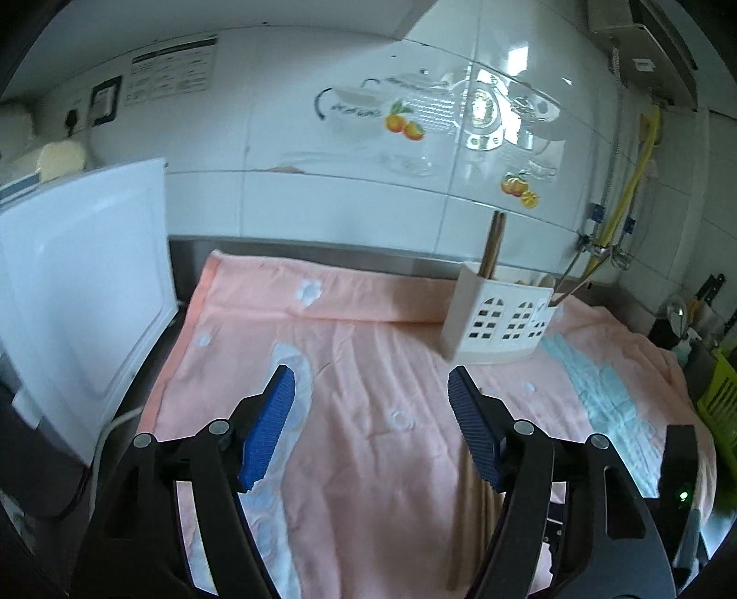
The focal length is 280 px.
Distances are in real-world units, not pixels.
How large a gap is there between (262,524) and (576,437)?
39.7 centimetres

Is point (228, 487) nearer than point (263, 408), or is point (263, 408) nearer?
point (228, 487)

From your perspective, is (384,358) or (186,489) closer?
(186,489)

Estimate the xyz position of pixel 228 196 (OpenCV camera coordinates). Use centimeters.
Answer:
(-22.3, -15.9, 38.4)

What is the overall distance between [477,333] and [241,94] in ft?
1.649

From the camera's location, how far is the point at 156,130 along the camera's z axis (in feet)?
0.972

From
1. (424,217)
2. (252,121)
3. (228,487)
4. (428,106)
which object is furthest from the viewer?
(424,217)

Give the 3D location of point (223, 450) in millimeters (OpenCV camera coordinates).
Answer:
(-41, 43, 63)

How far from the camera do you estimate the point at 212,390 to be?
0.284 m

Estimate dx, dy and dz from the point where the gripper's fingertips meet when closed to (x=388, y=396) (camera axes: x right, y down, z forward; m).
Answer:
(0.022, 0.086, 0.204)

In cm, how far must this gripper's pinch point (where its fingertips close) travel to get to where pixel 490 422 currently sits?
6.6

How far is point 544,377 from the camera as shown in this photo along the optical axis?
405 millimetres

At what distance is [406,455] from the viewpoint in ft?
0.858

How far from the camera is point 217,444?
0.205 ft

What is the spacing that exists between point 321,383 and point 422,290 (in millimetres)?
228

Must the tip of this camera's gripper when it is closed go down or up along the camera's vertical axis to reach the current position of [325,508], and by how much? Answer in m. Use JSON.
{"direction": "down", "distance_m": 0.150}

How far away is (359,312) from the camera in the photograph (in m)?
0.459

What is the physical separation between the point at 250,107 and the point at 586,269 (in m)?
0.799

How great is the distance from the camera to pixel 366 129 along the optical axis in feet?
1.215

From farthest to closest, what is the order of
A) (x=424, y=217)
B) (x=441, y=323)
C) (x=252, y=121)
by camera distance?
(x=441, y=323) > (x=424, y=217) > (x=252, y=121)

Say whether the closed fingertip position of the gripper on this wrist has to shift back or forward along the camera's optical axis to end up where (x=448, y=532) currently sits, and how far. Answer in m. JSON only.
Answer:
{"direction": "forward", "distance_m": 0.053}

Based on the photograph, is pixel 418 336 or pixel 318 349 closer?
pixel 318 349

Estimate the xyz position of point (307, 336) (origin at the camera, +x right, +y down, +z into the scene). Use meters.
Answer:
(-0.095, 0.057, 0.411)

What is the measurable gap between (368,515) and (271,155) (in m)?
0.462

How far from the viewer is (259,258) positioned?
0.387m

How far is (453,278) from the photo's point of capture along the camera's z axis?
0.490 meters

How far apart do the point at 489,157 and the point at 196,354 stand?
549 millimetres
